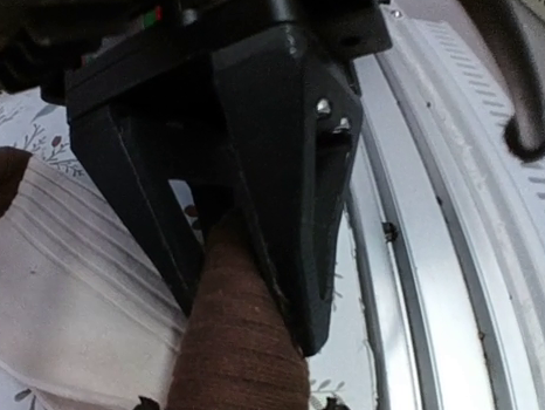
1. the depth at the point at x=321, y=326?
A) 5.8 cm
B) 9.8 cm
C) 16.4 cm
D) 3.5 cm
B
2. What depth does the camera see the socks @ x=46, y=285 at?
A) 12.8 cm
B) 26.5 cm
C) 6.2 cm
A
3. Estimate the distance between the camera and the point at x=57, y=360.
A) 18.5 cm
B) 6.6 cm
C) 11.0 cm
C
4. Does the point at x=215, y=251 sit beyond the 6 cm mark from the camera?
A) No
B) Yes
B
